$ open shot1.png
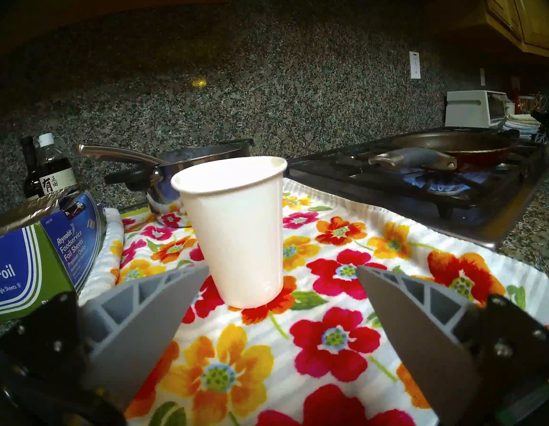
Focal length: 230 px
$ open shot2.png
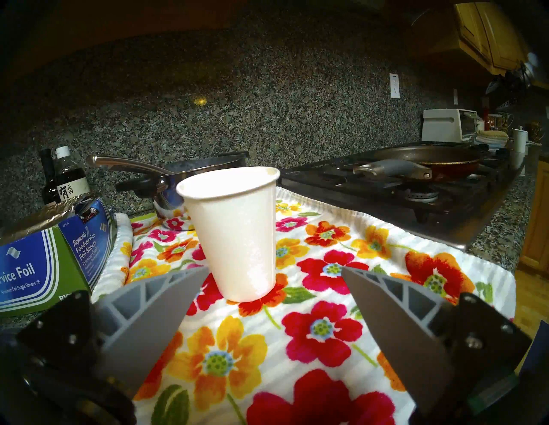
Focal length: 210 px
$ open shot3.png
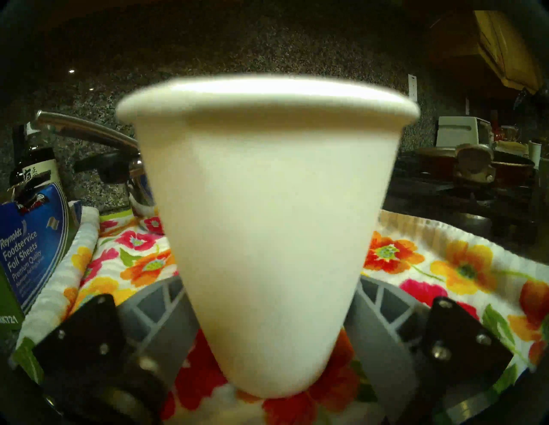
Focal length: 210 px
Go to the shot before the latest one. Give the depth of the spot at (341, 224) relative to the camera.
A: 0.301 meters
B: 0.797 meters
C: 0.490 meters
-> A: 0.301 meters
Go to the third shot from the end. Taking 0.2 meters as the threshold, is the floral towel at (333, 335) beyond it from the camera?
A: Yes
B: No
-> B: No
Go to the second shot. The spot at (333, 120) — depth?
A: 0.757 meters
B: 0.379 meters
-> A: 0.757 meters
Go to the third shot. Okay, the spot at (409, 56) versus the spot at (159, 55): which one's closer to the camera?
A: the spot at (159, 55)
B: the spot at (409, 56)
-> A: the spot at (159, 55)
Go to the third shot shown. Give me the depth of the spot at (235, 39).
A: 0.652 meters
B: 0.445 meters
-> B: 0.445 meters
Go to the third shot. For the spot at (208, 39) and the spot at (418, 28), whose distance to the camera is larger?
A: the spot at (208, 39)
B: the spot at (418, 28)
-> B: the spot at (418, 28)
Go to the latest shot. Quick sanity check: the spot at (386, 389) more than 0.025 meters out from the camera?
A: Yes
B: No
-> A: Yes
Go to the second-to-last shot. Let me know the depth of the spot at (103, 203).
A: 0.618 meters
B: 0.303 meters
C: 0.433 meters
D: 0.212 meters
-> B: 0.303 meters
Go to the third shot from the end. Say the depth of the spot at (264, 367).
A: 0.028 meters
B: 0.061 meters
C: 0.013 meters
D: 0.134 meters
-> D: 0.134 meters
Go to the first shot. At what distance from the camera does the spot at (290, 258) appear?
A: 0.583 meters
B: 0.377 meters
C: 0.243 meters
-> C: 0.243 meters
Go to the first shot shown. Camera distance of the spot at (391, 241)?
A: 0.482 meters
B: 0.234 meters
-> B: 0.234 meters
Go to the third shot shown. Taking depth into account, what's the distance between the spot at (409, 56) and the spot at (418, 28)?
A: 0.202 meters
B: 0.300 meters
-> A: 0.202 meters
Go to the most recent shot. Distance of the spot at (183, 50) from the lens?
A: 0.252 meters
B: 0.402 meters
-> B: 0.402 meters
